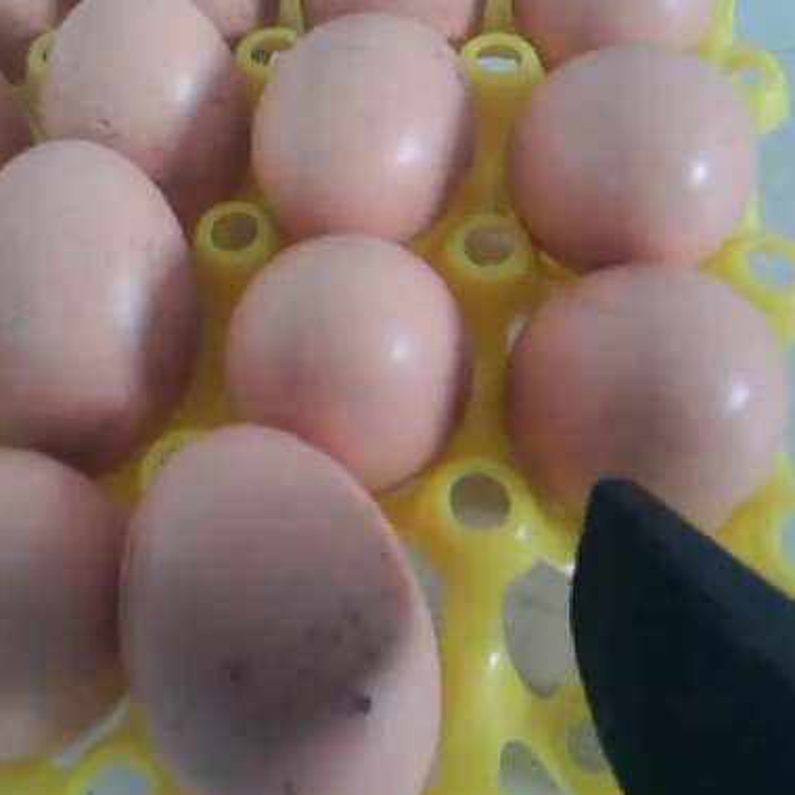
[INFO] tool-frame planar fingertip move to the speckled egg (m; use signs: + is left and up): [0.002, -0.015]
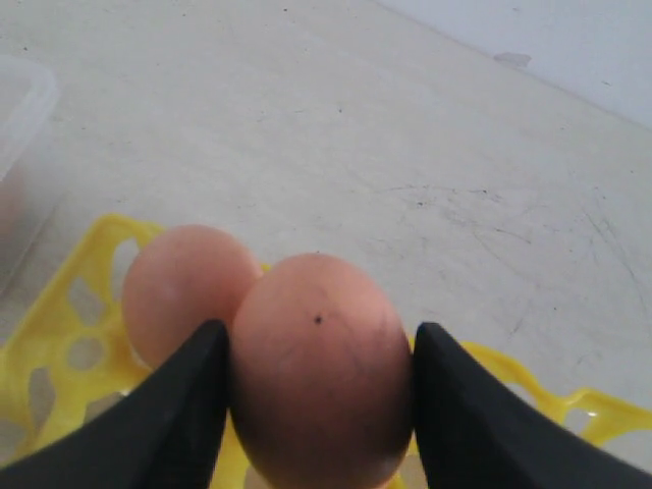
[INFO] tool-frame planar fingertip move to the seated egg located at (183, 290) (m; positive means left and up): [0.037, 0.008]
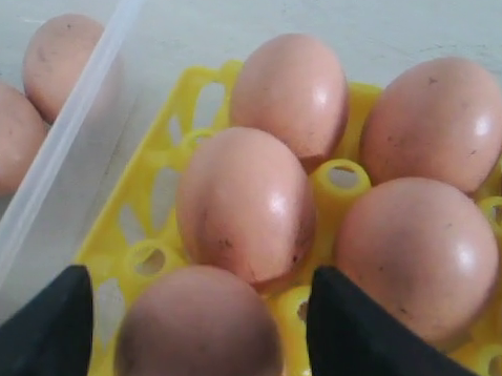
[INFO] tool-frame planar fingertip move to the brown egg (m; use signs: + is left and up): [0.001, -0.002]
